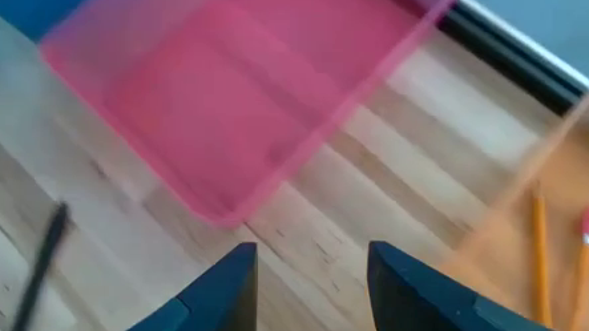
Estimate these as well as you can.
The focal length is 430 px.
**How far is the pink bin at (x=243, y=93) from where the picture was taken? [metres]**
around 0.357 m

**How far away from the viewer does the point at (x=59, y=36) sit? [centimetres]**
around 29.8 cm

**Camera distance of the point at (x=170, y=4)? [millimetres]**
around 368 mm

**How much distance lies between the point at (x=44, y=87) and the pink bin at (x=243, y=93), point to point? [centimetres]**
around 17.0 cm

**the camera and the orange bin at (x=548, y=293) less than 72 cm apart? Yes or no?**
yes

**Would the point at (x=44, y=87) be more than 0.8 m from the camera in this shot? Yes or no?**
no

